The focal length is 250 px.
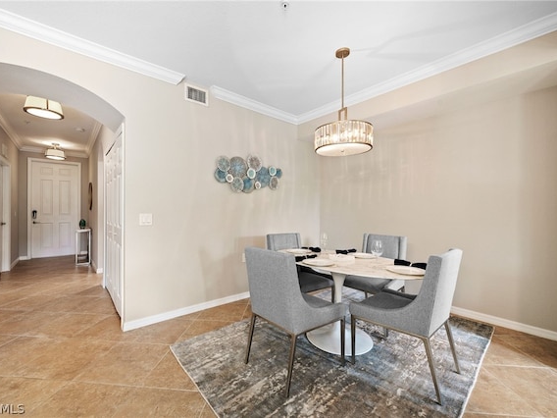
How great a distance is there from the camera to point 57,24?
1937mm

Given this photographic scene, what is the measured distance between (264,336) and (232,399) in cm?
83

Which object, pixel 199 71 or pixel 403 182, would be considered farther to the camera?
pixel 403 182

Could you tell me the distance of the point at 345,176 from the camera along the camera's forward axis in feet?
13.5

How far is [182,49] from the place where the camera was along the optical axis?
234 centimetres

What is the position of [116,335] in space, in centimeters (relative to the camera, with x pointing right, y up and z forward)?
(-156, -121, 232)

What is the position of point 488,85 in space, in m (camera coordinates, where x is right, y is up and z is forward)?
(2.02, 1.19, 2.49)

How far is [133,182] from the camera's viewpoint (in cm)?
250

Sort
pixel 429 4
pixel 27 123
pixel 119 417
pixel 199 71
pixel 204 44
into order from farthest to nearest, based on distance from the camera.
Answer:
pixel 27 123 > pixel 199 71 > pixel 204 44 > pixel 429 4 > pixel 119 417

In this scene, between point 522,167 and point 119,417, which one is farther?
point 522,167

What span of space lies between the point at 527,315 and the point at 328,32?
333 cm

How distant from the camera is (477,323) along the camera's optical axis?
2.76 meters

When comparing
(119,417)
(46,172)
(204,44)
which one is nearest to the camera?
(119,417)

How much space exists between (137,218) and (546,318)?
4.14 metres

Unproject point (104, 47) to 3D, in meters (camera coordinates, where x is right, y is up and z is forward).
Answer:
(-1.62, 1.49, 2.24)

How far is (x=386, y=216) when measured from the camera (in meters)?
3.62

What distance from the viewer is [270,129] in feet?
12.4

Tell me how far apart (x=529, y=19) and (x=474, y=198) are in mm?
1640

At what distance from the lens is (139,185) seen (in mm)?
2535

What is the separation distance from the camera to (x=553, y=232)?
8.16ft

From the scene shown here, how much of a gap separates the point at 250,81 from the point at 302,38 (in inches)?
36.4

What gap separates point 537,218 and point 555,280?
0.59 meters

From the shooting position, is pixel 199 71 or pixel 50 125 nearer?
pixel 199 71
